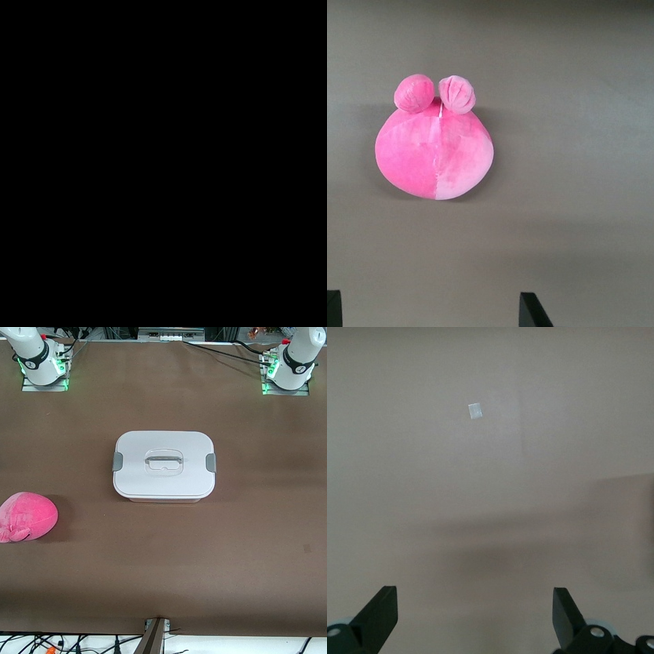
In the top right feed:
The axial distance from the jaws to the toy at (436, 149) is 27.8 cm.
